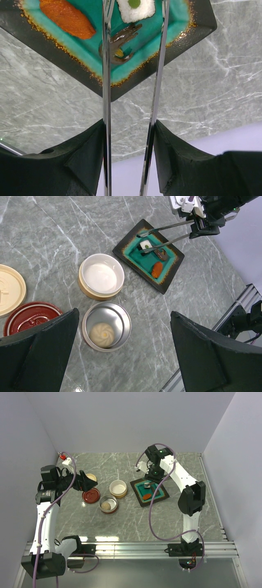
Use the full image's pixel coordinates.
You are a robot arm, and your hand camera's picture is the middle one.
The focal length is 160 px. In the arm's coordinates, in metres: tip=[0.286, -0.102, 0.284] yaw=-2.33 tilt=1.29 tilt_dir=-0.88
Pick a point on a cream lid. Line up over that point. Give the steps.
Cream lid: at (8, 289)
Going straight down, the gripper lands at: (85, 339)
Gap right in the image ≈ -0.173 m
Gap up in the image ≈ 0.095 m
Image right, in the arm's axes = (cos(yaw), sin(yaw)) = (cos(-2.33), sin(-2.33)) = (-0.688, -0.725)
Image up, in the arm's axes = (-sin(yaw), cos(yaw)) = (0.725, -0.688)
Move = gap right × image right + gap up × image up = -0.173 × (-0.688, -0.725) + 0.095 × (0.725, -0.688) = (0.188, 0.060) m
New position = tip + move = (0.286, -0.102) + (0.188, 0.060) = (0.474, -0.042) m
Length of the move = √(0.188² + 0.060²) = 0.197 m
Lined up before moving (within 0.02 m)? 0.197 ≥ 0.02, so no
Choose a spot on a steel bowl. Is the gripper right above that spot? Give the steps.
Steel bowl: at (121, 318)
Going straight down, the gripper lands at: (85, 339)
Gap right in the image ≈ 0.083 m
Gap up in the image ≈ 0.058 m
Image right, in the arm's axes = (cos(yaw), sin(yaw)) = (cos(-2.33), sin(-2.33)) = (-0.688, -0.725)
Image up, in the arm's axes = (-sin(yaw), cos(yaw)) = (0.725, -0.688)
Move = gap right × image right + gap up × image up = 0.083 × (-0.688, -0.725) + 0.058 × (0.725, -0.688) = (-0.015, -0.100) m
New position = tip + move = (0.286, -0.102) + (-0.015, -0.100) = (0.271, -0.202) m
Length of the move = √((-0.015)² + (-0.100)²) = 0.101 m
Lined up (within 0.02 m)? 0.101 ≥ 0.02, so no
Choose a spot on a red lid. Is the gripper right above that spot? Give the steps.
Red lid: at (28, 318)
Going straight down, the gripper lands at: (85, 339)
Gap right in the image ≈ -0.122 m
Gap up in the image ≈ 0.039 m
Image right, in the arm's axes = (cos(yaw), sin(yaw)) = (cos(-2.33), sin(-2.33)) = (-0.688, -0.725)
Image up, in the arm's axes = (-sin(yaw), cos(yaw)) = (0.725, -0.688)
Move = gap right × image right + gap up × image up = -0.122 × (-0.688, -0.725) + 0.039 × (0.725, -0.688) = (0.112, 0.062) m
New position = tip + move = (0.286, -0.102) + (0.112, 0.062) = (0.398, -0.040) m
Length of the move = √(0.112² + 0.062²) = 0.128 m
Lined up (within 0.02 m)? 0.128 ≥ 0.02, so no
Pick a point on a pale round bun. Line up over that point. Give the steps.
Pale round bun: at (101, 333)
Going straight down, the gripper lands at: (85, 339)
Gap right in the image ≈ 0.032 m
Gap up in the image ≈ 0.015 m
Image right, in the arm's axes = (cos(yaw), sin(yaw)) = (cos(-2.33), sin(-2.33)) = (-0.688, -0.725)
Image up, in the arm's axes = (-sin(yaw), cos(yaw)) = (0.725, -0.688)
Move = gap right × image right + gap up × image up = 0.032 × (-0.688, -0.725) + 0.015 × (0.725, -0.688) = (-0.011, -0.034) m
New position = tip + move = (0.286, -0.102) + (-0.011, -0.034) = (0.275, -0.136) m
Length of the move = √((-0.011)² + (-0.034)²) = 0.036 m
Lined up before moving (within 0.02 m)? 0.036 ≥ 0.02, so no
